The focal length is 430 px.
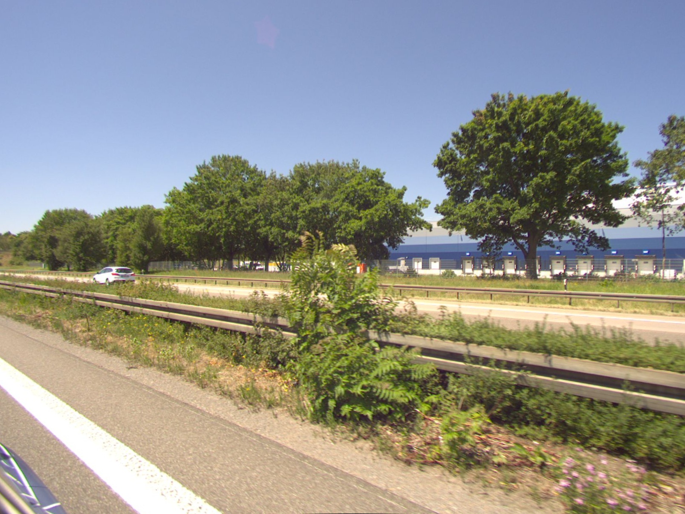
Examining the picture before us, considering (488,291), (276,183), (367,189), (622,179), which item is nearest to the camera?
(488,291)

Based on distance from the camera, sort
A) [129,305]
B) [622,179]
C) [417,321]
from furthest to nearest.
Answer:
[622,179] → [417,321] → [129,305]

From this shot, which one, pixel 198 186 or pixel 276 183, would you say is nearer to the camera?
pixel 276 183

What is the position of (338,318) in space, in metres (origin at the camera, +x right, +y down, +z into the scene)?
(-0.12, 1.77, 12.76)

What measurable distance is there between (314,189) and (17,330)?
48.6m

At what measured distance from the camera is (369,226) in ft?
156

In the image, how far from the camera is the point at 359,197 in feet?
160

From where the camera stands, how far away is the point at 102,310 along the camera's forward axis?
10.2 metres

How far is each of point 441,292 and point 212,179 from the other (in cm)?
4889

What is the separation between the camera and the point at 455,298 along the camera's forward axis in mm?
24166

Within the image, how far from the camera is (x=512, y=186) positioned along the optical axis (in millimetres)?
38879

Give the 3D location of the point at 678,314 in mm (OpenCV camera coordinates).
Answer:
(13431, 2241, 16658)

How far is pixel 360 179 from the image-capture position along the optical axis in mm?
50823

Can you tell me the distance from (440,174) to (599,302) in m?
22.3

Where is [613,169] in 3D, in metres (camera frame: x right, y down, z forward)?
(20.95, -6.58, 32.35)

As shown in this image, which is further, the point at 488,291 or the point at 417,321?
the point at 488,291

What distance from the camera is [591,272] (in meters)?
37.7

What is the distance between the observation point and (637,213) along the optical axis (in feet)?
114

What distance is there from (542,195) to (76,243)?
79421mm

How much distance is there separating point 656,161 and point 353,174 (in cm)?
3139

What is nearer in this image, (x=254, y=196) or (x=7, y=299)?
(x=7, y=299)

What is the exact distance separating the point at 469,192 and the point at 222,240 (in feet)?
118

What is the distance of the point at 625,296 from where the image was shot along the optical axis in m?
18.4
